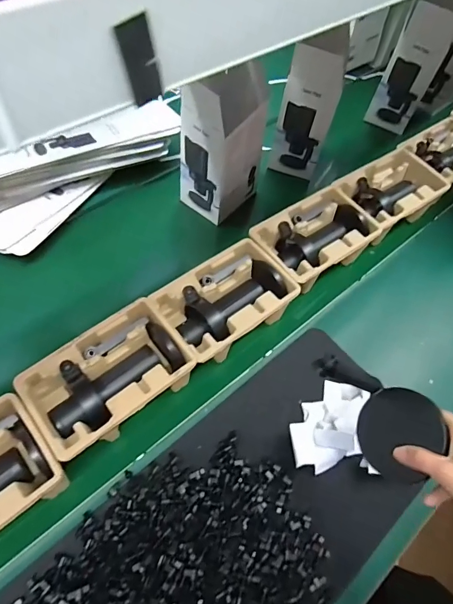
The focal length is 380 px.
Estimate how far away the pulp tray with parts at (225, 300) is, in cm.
68.3
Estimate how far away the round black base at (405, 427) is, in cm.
43.6
